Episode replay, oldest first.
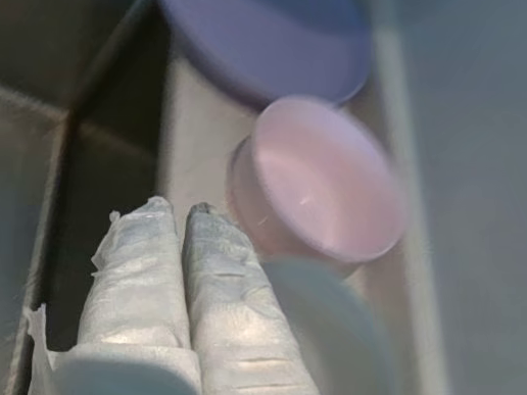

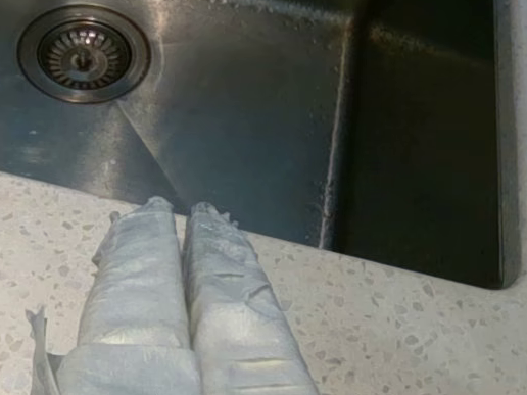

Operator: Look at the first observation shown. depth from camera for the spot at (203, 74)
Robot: 50.4 cm.
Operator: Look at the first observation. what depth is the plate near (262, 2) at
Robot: 56.1 cm.
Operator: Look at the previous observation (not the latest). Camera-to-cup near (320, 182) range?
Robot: 50.3 cm.
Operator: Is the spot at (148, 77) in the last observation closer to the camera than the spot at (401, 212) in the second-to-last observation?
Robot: No.
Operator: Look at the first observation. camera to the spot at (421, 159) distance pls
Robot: 54.5 cm.
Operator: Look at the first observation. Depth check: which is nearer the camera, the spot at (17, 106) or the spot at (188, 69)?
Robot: The spot at (188, 69).
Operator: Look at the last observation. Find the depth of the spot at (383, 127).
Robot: 51.1 cm.
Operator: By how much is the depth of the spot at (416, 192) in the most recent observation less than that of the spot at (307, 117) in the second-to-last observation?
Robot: 6.4 cm.
